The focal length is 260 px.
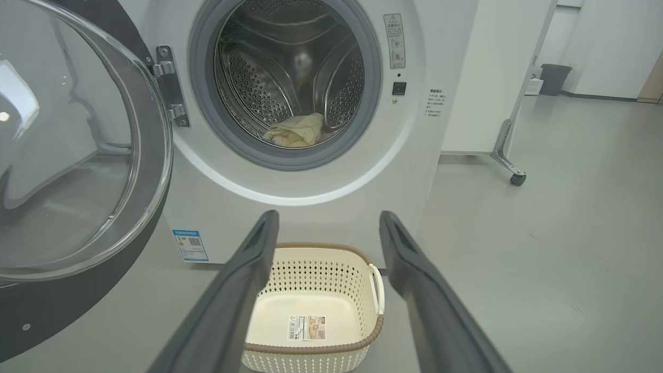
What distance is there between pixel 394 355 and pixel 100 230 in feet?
1.814

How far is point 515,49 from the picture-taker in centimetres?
102.8

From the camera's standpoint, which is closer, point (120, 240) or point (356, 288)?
point (120, 240)

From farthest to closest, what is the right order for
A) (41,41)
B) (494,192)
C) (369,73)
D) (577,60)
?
(577,60), (494,192), (369,73), (41,41)

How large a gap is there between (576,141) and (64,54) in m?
2.309

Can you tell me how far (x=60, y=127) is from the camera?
26.9cm

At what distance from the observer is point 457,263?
749 millimetres

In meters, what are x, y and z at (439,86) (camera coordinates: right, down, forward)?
(0.181, -0.170, 0.439)

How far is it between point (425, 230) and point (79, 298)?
82.8 cm

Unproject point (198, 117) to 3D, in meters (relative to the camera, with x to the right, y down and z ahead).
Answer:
(-0.253, -0.131, 0.489)

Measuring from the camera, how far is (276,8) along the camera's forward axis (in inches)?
23.55

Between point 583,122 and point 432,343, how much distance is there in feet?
9.200

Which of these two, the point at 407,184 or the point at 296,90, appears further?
the point at 296,90

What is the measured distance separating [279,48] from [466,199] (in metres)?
0.866

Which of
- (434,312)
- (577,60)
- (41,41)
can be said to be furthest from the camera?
(577,60)

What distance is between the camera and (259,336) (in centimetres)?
55.9

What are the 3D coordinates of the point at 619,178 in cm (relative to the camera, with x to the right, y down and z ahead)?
(139.7, -3.9, 122.4)

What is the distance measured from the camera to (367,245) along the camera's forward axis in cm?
64.4

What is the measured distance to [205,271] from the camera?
70.6cm

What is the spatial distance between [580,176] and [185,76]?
5.395 feet

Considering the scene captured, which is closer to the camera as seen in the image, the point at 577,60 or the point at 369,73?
the point at 369,73

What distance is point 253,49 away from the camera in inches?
26.51

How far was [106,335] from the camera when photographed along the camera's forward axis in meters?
0.552
